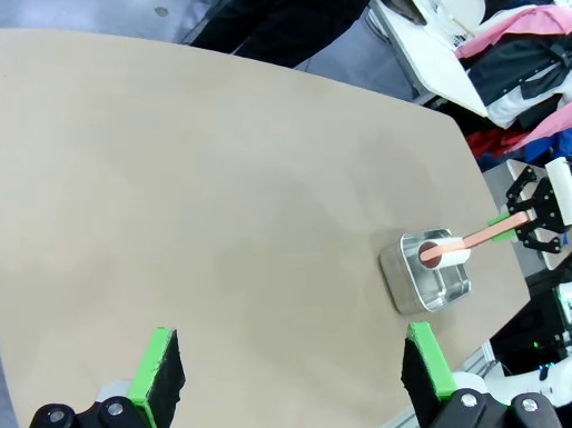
1. More than 1000mm between the camera and the point at 39,50? Return a boolean.
false
2. which one is more distant the point at 277,18 or the point at 509,120
point at 509,120
3. What's the spatial distance between the point at 39,50 and the point at 324,412? Report lengths in millimeters.
561
4. How much more distant than the point at 324,412 is the point at 351,221? Report lengths in millimeters.
178
5. From the camera, how far is the point at 13,141? Report lengths in millimeters.
348
6. Does the point at 47,42 fall at a range of less than 240mm from the camera? Return a boolean.
false
7. Calculate the distance from the point at 13,141 to the point at 277,18. Report lengths in millimeters.
875
8. How far apart, point to point, are the point at 351,221 and the point at 47,42? Report lengths in millimeters.
503
